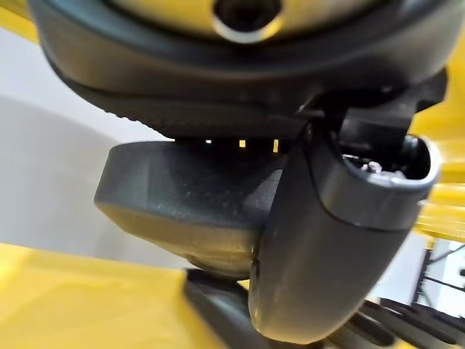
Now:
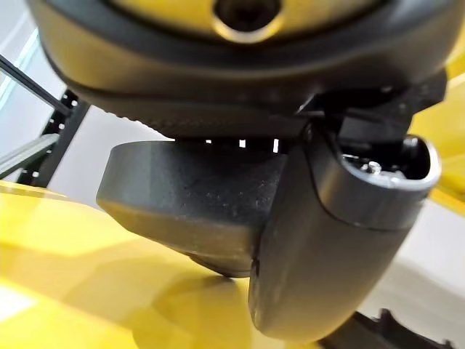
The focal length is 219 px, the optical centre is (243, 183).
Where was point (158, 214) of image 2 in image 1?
moved
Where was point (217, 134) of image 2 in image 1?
on the gripper
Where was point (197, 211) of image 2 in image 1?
moved
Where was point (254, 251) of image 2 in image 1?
on the gripper
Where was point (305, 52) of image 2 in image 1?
on the gripper
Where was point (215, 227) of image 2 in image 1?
moved
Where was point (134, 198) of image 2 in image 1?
moved
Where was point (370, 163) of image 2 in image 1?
on the gripper
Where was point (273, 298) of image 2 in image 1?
on the gripper
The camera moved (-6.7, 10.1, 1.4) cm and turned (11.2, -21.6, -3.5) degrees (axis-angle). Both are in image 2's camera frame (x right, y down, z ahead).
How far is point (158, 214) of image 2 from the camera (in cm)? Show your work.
Same point in image 1: it moved, so can't triangulate
Depth by eye ~ 8.4 cm
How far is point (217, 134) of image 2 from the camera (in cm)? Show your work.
Same point in image 1: it moves with the camera, so can't triangulate
Depth by eye ~ 8.1 cm
